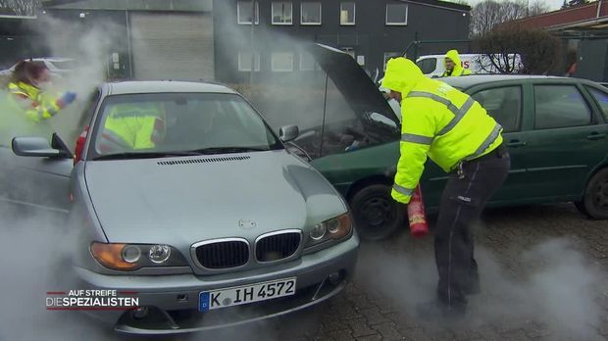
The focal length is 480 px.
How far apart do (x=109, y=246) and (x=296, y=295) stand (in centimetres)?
104

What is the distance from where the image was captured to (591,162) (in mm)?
4707

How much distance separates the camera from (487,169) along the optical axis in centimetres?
296

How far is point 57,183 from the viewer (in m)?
3.99

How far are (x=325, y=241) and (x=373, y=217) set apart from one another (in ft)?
5.36

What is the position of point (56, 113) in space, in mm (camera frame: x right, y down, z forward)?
(-2514, -583, 4902)

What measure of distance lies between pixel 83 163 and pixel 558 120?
421 cm

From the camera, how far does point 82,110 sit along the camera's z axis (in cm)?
482

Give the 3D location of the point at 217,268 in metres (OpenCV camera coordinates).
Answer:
(-0.45, 0.51, 2.50)

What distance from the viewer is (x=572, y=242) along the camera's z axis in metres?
4.38

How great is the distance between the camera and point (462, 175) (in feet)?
9.77

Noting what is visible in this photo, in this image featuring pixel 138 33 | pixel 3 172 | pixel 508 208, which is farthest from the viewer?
pixel 138 33

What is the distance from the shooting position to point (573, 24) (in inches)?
572

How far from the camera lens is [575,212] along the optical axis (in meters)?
5.22

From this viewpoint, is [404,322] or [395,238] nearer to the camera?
[404,322]

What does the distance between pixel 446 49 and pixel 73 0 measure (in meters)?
17.9

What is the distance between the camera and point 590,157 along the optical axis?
4688 millimetres

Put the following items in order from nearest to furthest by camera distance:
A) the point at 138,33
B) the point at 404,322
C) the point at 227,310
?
the point at 227,310
the point at 404,322
the point at 138,33

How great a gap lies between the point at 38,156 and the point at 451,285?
309cm

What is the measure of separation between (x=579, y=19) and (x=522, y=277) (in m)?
29.4

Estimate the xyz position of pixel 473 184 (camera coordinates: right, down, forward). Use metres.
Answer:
(1.03, 0.09, 2.95)

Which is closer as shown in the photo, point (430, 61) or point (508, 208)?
point (508, 208)

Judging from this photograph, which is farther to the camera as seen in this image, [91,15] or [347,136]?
[91,15]
